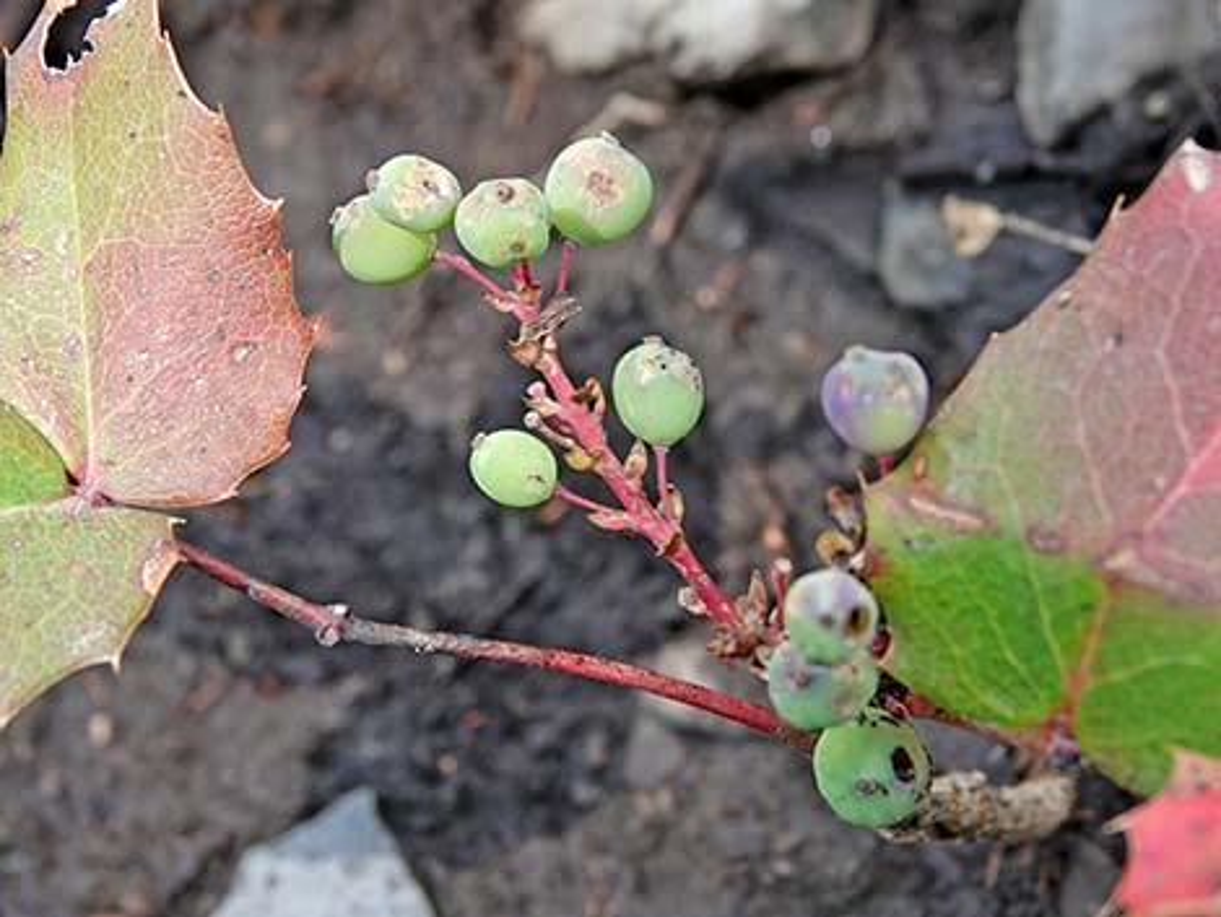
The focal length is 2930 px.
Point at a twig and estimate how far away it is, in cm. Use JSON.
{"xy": [489, 650], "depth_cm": 21.2}
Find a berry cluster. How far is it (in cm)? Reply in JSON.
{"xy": [661, 422], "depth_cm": 20.8}
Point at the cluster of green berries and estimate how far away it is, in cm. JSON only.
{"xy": [489, 211], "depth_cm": 20.7}
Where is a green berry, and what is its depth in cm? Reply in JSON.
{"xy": [871, 770], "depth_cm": 20.6}
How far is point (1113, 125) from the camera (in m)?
0.308
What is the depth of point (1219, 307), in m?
0.197
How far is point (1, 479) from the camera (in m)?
0.223
